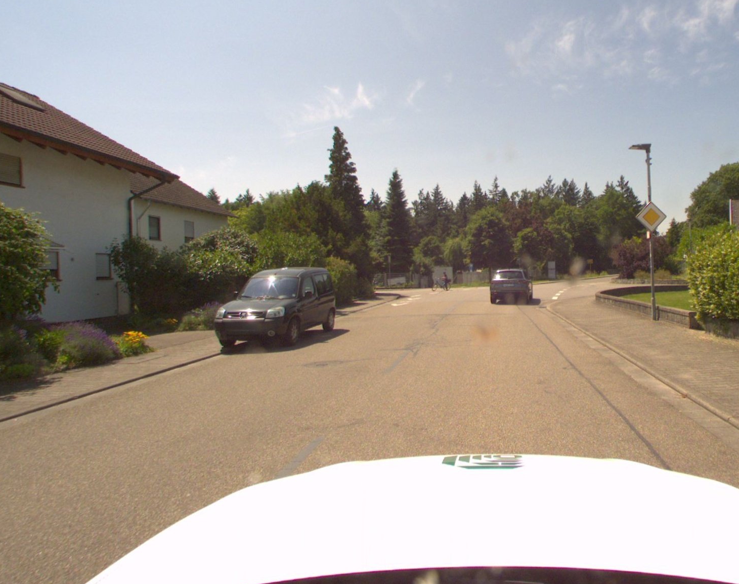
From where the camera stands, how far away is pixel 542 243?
65.0 metres

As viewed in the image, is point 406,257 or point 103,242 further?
point 406,257

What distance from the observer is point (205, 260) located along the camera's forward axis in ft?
61.8

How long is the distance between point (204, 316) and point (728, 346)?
46.3 ft

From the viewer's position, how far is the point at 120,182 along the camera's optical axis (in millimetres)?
19831

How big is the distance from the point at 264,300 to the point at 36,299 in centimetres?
390

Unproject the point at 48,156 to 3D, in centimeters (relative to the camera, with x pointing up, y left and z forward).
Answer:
(406, 928, 1702)

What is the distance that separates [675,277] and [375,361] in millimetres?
38272

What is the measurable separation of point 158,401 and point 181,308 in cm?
1236

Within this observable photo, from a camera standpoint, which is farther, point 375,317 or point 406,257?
point 406,257

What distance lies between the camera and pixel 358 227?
121ft

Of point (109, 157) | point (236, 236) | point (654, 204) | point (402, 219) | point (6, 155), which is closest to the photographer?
point (654, 204)

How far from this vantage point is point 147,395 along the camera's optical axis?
7.51m

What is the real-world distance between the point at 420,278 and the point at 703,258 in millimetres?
45772

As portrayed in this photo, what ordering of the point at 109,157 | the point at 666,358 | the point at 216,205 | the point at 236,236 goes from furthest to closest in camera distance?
the point at 216,205
the point at 236,236
the point at 109,157
the point at 666,358

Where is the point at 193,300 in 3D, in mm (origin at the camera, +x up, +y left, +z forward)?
(-251, 5772, 18731)

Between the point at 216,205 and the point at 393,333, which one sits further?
the point at 216,205

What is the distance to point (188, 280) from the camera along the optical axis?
1859 centimetres

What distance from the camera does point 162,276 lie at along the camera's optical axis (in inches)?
704

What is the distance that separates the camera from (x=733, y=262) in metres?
7.58

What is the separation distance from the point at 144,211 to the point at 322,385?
967 inches

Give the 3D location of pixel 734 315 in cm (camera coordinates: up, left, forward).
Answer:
(-45, -659, 774)

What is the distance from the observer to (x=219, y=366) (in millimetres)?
9798
